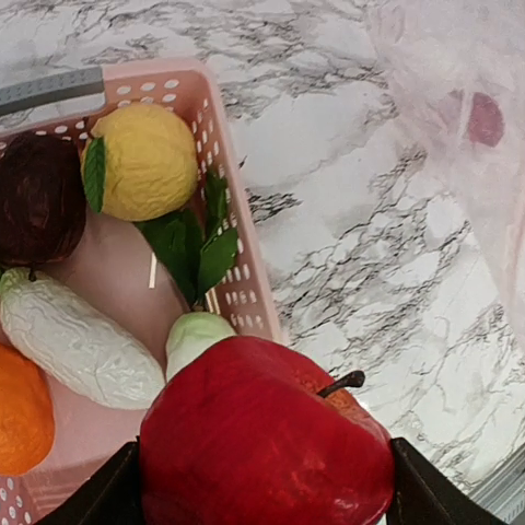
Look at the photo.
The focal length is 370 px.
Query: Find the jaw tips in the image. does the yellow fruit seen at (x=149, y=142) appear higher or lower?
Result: higher
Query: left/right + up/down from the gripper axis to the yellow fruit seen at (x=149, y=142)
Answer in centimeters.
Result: 6.3 cm left, 7.2 cm up
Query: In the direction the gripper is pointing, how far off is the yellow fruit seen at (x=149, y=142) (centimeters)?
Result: 13.6 cm
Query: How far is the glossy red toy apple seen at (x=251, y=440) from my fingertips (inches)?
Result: 1.1 in
